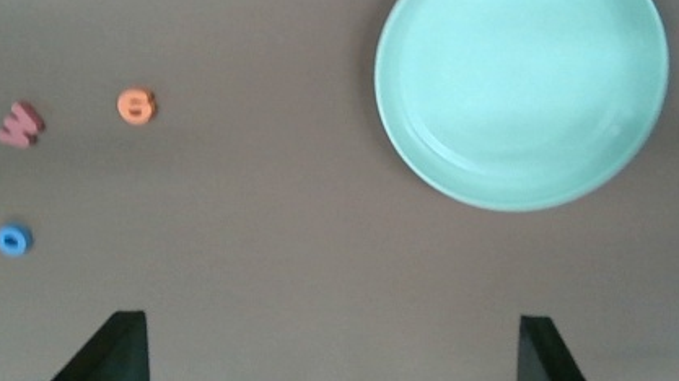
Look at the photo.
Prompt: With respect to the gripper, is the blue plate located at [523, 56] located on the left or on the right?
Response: Hmm, right.

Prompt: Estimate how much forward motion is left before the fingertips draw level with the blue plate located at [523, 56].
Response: 29.0cm ahead.

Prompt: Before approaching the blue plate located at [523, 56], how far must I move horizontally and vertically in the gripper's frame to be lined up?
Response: Shift 11.5cm to the right and 5.8cm up.

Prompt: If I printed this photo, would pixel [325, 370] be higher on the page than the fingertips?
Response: No.

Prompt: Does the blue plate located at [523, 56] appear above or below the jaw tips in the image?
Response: In the image, the blue plate located at [523, 56] is above the jaw tips.

